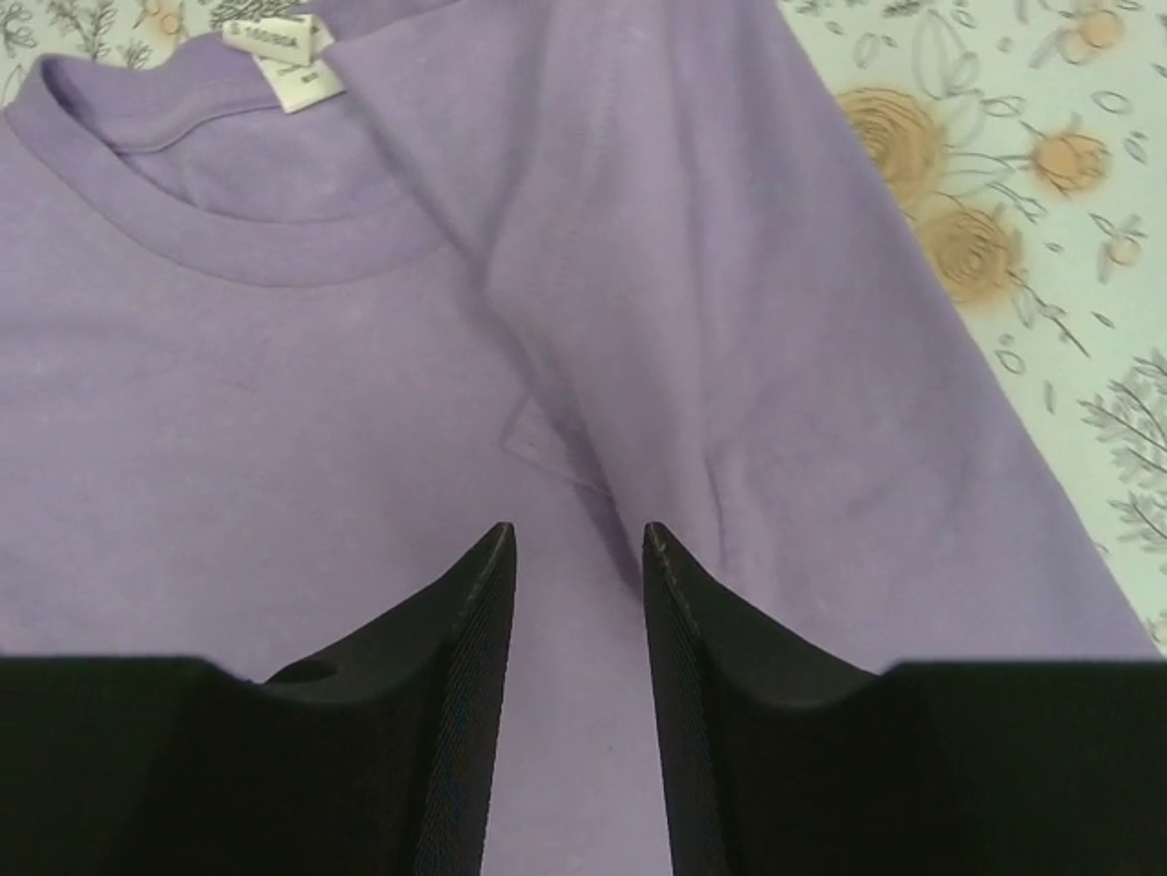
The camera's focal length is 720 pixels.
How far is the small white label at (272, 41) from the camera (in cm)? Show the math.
Physical size: about 2.6 cm
Opposite edges: (225, 41), (312, 41)
Size in the image = 312 - 225 = 87 px
Distance from the camera = focal length * physical size / size in the image = 720 * 2.6 / 87 = 21.5 cm
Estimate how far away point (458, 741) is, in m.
0.081
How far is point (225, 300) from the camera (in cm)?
23.3
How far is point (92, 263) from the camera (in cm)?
23.8
